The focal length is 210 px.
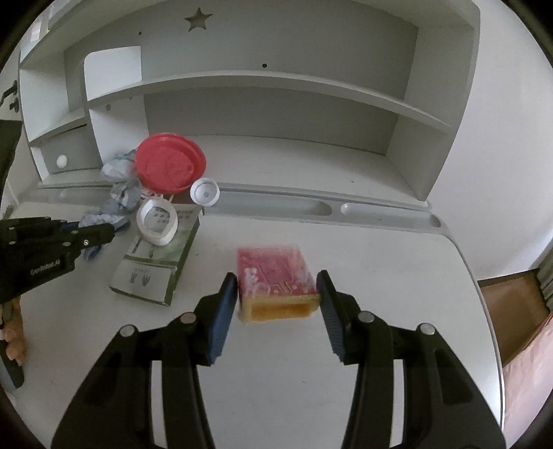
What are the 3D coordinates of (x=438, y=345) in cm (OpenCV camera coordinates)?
(6.1, 4.4, 5.3)

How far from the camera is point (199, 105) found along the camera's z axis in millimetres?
319

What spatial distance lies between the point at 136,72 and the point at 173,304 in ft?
1.250

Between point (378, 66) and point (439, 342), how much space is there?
0.385m

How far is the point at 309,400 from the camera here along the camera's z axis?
104 millimetres

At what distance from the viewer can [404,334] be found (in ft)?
0.226

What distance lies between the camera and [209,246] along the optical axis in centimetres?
18.9

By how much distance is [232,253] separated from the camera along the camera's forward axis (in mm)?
186

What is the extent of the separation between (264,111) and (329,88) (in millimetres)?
189

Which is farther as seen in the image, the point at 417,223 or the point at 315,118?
the point at 315,118

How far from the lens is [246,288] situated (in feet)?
0.371

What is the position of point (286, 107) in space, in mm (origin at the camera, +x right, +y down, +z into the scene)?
(18, -204, 325)

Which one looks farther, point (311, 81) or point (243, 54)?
point (243, 54)

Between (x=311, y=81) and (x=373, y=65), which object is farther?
(x=373, y=65)

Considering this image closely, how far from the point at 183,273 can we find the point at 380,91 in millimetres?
393

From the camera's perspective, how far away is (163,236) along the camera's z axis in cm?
17.0

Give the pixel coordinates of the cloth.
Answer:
(119, 204)

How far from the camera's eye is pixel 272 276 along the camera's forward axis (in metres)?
0.121
